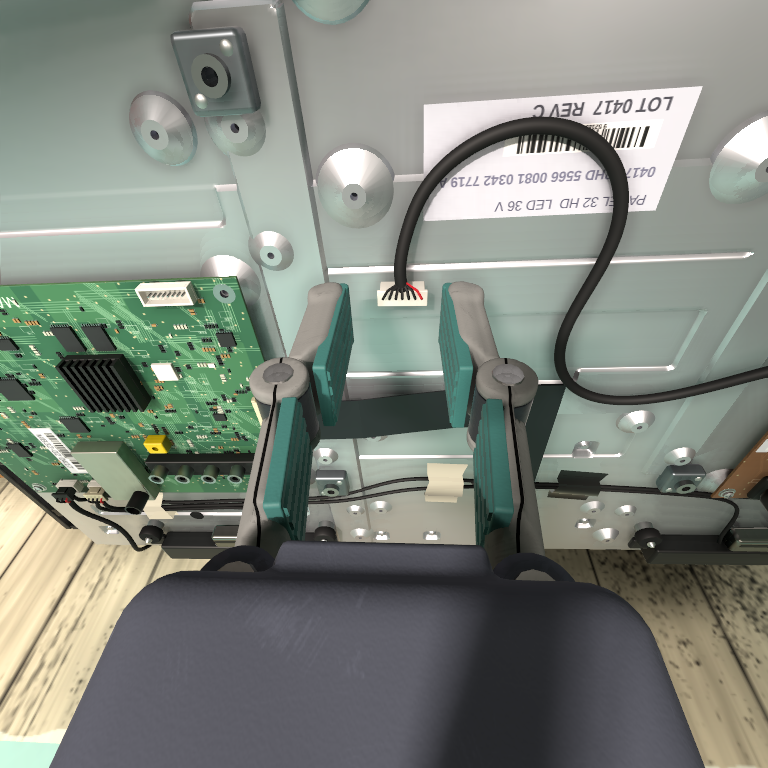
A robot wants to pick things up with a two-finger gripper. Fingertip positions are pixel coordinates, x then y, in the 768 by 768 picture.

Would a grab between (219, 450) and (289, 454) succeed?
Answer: No

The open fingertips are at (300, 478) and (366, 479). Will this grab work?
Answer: Yes

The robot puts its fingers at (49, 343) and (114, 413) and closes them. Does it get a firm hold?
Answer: Yes

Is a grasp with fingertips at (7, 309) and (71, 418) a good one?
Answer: No

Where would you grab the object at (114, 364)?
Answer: [[59, 381], [159, 379]]

